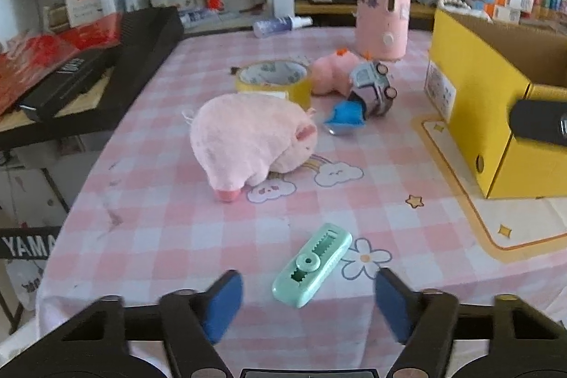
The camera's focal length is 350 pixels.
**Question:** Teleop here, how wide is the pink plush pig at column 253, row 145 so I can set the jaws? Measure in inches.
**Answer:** Close to 3.9 in.

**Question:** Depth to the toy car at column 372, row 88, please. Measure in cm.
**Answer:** Maybe 36.4 cm.

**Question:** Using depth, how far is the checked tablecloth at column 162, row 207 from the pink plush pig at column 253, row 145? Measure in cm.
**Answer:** Straight line: 10.2 cm.

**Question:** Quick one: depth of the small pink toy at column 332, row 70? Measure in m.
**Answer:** Estimated at 0.402 m.

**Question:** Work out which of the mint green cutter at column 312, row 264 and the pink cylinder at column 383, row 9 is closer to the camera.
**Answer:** Should be the mint green cutter.

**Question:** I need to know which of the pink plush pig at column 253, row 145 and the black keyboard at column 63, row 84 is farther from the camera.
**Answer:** The black keyboard sits farther back.

